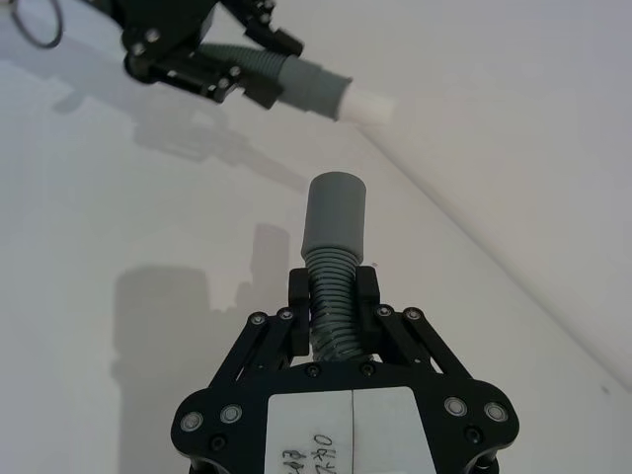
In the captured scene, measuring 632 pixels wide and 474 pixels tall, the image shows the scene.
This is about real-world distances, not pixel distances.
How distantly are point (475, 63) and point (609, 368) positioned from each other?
33.9 cm

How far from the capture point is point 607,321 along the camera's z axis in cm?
39.3

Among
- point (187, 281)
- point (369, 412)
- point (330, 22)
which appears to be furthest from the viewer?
point (330, 22)

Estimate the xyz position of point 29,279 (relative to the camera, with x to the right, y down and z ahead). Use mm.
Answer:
(-167, 25, 222)

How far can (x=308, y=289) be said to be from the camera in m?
0.156

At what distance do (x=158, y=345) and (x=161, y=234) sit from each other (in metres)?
0.080

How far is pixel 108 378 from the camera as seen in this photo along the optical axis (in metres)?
0.209

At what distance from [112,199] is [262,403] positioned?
0.226 m

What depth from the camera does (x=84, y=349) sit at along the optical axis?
0.213 m

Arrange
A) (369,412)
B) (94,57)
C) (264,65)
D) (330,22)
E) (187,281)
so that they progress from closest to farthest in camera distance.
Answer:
(369,412) → (264,65) → (187,281) → (94,57) → (330,22)

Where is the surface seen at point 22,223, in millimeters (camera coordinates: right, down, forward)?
(-184, -8, 239)

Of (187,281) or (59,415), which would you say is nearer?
(59,415)

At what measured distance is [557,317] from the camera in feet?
1.333

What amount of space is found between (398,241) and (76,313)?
0.265 metres

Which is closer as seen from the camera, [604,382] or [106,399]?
[106,399]

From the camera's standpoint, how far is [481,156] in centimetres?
40.7

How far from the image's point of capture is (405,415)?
0.099m

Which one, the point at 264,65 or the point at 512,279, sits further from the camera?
the point at 512,279

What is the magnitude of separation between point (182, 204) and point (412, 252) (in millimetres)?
211

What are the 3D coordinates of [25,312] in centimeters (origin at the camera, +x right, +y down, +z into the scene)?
(-16.1, 4.2, 21.2)

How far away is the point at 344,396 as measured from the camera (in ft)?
0.342

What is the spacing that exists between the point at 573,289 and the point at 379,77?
1.026ft

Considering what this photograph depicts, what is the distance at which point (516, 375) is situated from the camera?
1.102ft
